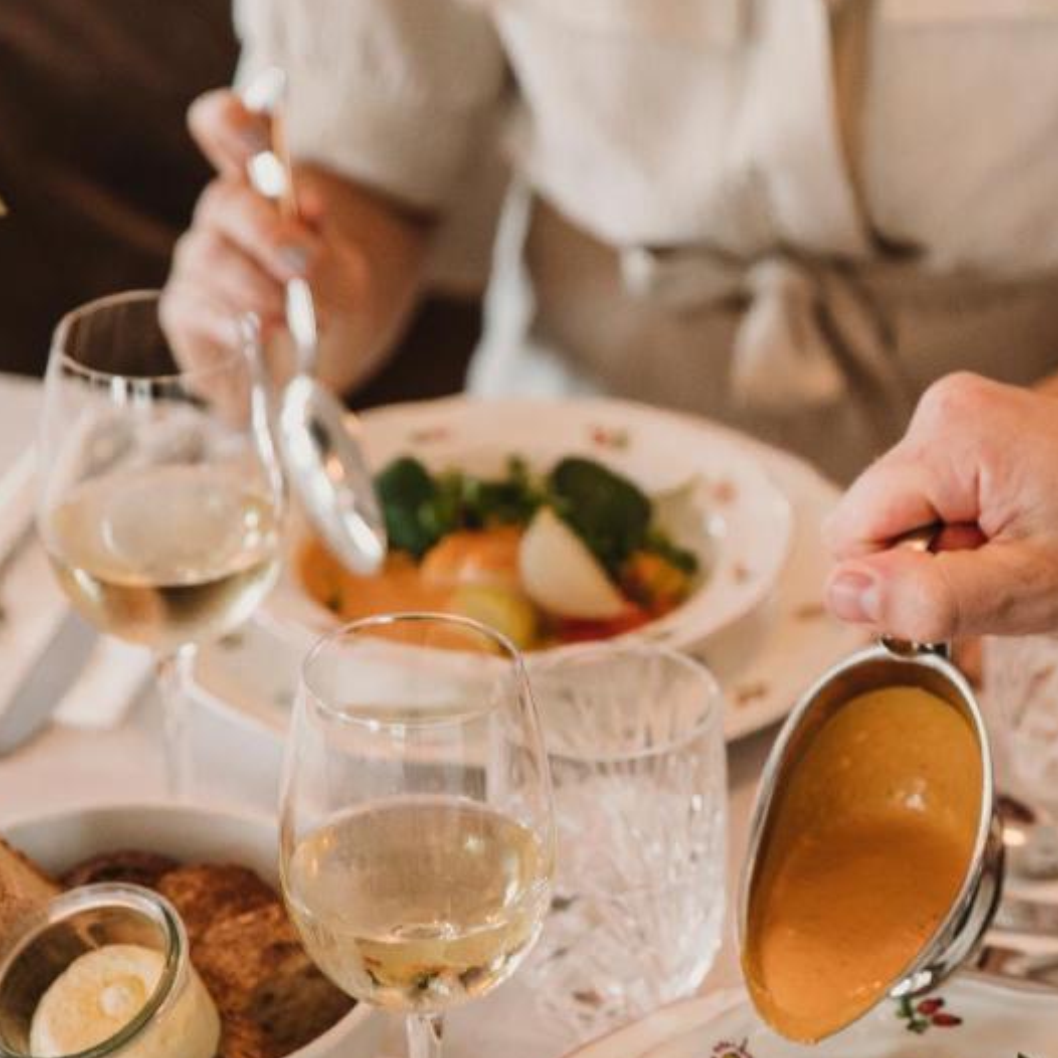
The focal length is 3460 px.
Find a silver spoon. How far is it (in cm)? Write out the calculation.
Location: (308, 397)
Endpoints: (256, 75), (357, 574)
Size in the image = sqrt((357 - 256)**2 + (574 - 75)**2) = 509 px
True size ~ 20.8 cm
Distance = focal length * true size / size in the image = 3460 * 20.8 / 509 = 141.4 cm
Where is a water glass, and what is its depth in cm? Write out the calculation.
Location: (630, 831)
Endpoints: (622, 1020), (638, 646)
Size in the image = sqrt((638 - 622)**2 + (1020 - 646)**2) = 374 px
True size ~ 12.1 cm
Distance = focal length * true size / size in the image = 3460 * 12.1 / 374 = 111.9 cm
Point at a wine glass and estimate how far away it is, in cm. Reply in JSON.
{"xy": [413, 898], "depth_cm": 98.1}
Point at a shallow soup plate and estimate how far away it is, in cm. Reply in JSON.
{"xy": [928, 1042], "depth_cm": 105.6}
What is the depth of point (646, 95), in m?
1.719
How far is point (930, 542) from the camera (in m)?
1.083
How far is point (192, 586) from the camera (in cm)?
118.2
